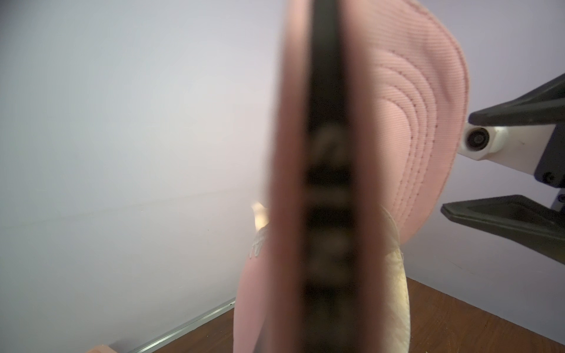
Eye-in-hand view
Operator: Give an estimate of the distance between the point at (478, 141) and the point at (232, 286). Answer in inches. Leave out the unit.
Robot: 21.9
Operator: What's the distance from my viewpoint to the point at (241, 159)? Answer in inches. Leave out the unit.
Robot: 19.5
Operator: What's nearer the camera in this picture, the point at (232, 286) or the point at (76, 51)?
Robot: point at (76, 51)
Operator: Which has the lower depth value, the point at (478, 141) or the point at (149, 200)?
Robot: point at (478, 141)
